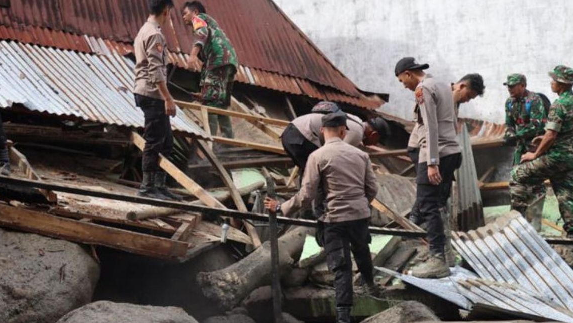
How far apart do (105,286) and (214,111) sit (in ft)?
11.0

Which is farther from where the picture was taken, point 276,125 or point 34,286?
point 276,125

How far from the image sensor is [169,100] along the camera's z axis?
7.95m

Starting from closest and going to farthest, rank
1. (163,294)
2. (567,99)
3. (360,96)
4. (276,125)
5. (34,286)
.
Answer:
(34,286), (163,294), (567,99), (276,125), (360,96)

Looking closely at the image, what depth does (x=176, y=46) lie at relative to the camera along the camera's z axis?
12475 millimetres

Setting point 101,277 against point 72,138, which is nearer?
point 101,277

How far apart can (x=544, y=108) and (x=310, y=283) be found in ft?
12.1

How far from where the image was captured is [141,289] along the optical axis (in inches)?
317

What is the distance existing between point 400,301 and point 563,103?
125 inches

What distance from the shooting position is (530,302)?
729cm

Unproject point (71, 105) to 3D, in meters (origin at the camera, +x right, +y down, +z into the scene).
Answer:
(-2.30, -0.60, 9.57)

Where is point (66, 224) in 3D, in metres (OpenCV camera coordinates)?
(-1.77, 0.51, 7.19)

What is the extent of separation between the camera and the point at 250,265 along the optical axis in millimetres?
7725

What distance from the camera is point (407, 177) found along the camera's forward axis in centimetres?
1322

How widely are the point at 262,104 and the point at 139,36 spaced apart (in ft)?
17.5

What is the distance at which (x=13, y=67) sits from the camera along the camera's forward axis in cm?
1001

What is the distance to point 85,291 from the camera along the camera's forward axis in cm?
698

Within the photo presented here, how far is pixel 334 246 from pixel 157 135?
2.23m

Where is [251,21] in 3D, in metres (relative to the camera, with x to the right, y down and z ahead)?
(-0.55, -2.19, 14.03)

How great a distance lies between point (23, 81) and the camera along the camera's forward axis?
9.70 metres

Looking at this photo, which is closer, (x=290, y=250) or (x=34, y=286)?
(x=34, y=286)

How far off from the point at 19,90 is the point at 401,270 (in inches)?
174

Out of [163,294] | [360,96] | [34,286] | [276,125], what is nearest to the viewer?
[34,286]
